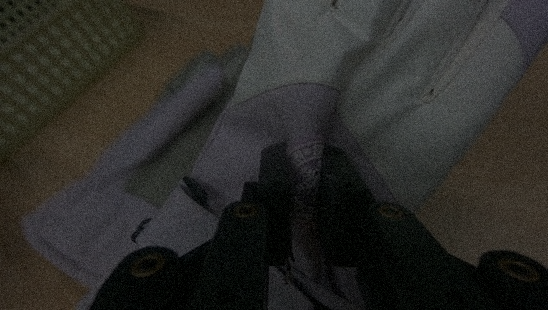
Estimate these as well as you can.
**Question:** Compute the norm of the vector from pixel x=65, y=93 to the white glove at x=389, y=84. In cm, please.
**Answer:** The real-world distance between pixel x=65, y=93 and the white glove at x=389, y=84 is approximately 36.2 cm.

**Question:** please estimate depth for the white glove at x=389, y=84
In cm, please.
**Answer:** In camera coordinates, the white glove at x=389, y=84 has a depth of 11.3 cm.

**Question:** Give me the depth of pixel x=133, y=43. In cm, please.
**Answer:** The distance from the camera to pixel x=133, y=43 comes out to 37.5 cm.

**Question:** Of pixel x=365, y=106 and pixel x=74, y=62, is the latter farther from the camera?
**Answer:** yes

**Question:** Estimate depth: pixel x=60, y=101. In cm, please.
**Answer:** Pixel x=60, y=101 has a depth from the camera of 32.4 cm.

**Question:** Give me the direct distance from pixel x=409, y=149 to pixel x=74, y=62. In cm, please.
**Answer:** The segment joining pixel x=409, y=149 and pixel x=74, y=62 has a length of 36.7 cm.

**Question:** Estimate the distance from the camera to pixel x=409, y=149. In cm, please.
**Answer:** The range from the camera to pixel x=409, y=149 is 11.6 cm.

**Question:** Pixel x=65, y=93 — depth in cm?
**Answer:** From where the picture was taken, pixel x=65, y=93 is about 32.6 cm away.

